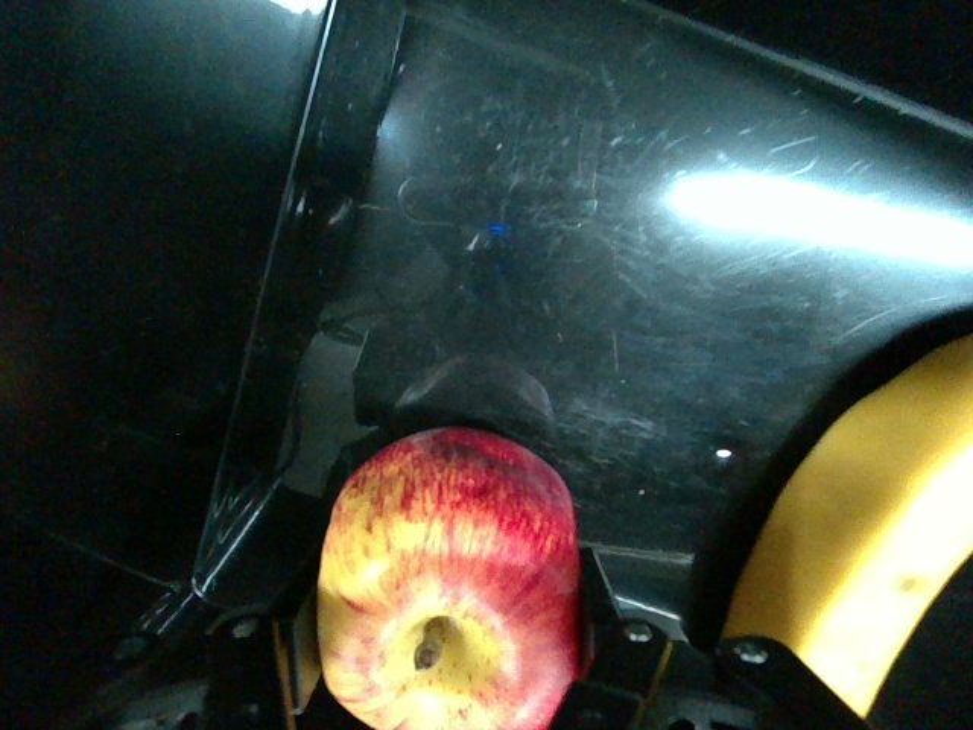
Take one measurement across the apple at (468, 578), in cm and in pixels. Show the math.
Actual size ~ 5.9 cm
Endpoints: (320, 578), (578, 578)
Size in the image = 578 - 320 = 258 px
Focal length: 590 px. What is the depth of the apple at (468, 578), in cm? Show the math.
Depth = focal length * actual size / size in the image = 590 * 5.9 / 258 = 13.5 cm
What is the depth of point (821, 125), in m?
0.155
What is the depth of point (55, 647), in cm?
21.1
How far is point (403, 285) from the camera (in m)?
0.171
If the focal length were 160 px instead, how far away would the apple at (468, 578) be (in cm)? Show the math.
Depth = focal length * actual size / size in the image = 160 * 5.9 / 258 = 3.7 cm
